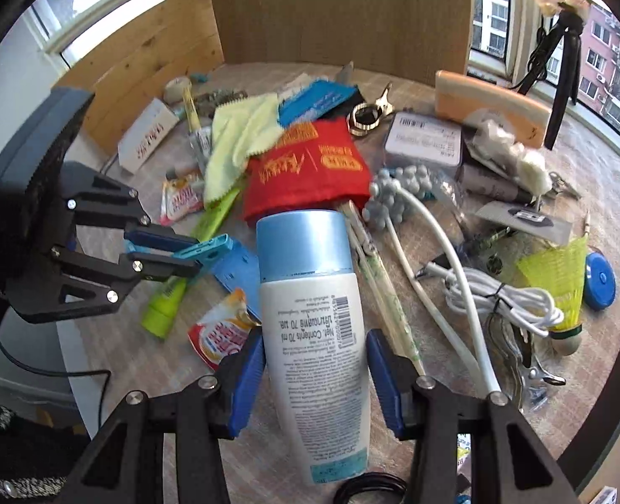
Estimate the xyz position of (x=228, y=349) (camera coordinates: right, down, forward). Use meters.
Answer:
(-0.062, 0.072, 0.178)

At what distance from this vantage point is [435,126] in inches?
8.12

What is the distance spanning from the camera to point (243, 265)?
214 millimetres

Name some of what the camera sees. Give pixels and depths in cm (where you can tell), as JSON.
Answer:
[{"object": "pale blue cap", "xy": [305, 246], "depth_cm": 11.0}, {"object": "white cables", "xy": [505, 297]}]

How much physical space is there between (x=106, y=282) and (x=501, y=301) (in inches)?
10.43

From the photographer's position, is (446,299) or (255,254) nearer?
(446,299)

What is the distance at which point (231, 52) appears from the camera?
0.437 meters

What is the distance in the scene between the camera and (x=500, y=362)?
0.133m

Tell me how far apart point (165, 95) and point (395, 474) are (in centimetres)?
69.4

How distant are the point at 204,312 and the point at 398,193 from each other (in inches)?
7.23

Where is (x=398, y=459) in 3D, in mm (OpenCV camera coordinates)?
(57, 134, 122)

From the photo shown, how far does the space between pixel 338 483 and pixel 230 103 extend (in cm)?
40.9

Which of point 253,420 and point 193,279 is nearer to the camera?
point 253,420

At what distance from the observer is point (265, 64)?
0.413 m

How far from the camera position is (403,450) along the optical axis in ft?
0.408

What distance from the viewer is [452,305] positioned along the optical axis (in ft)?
0.515

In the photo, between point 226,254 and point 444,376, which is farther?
point 226,254

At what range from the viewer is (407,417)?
6.4 centimetres
